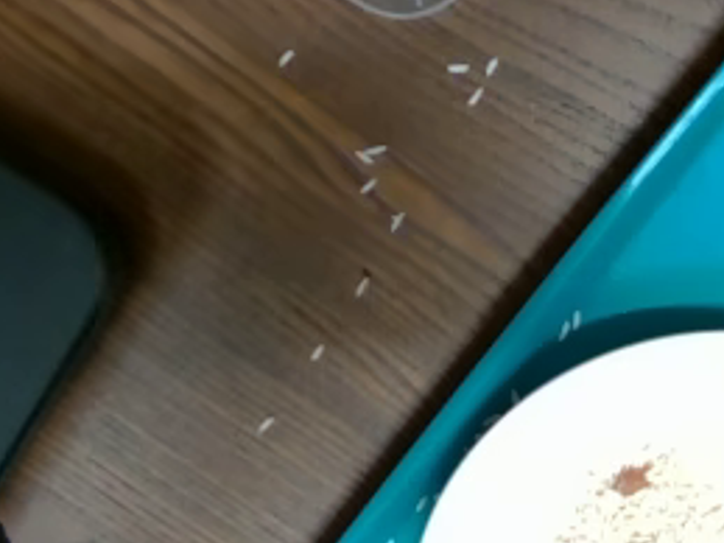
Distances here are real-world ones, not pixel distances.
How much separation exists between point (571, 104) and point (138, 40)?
0.426 feet

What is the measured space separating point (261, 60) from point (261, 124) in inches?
0.75

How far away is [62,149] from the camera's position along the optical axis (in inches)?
11.19

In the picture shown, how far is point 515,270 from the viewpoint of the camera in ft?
0.918

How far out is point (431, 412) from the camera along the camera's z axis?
0.960ft

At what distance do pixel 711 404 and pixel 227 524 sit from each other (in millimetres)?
161

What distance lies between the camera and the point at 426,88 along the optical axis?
0.270m

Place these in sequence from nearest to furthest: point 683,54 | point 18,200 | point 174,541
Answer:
1. point 683,54
2. point 18,200
3. point 174,541

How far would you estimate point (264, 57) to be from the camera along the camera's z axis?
0.272 metres

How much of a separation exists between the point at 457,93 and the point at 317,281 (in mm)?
72

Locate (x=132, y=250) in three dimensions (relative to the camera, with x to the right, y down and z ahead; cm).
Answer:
(-7.0, -0.7, 29.0)

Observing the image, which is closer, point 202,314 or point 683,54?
point 683,54

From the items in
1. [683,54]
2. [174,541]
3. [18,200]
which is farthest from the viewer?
[174,541]

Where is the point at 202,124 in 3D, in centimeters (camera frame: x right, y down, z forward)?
(-4.7, -4.4, 27.8)

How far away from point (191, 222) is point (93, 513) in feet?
0.343

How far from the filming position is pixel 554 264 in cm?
27.8

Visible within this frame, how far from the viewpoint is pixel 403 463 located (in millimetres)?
283

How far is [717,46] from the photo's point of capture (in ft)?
0.851

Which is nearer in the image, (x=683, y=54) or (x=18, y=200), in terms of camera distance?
(x=683, y=54)

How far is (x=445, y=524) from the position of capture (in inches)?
11.02

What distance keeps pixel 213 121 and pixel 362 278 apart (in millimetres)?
65

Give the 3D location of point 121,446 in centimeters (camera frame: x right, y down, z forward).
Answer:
(-7.7, 5.6, 30.5)

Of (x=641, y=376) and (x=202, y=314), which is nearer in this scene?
(x=641, y=376)
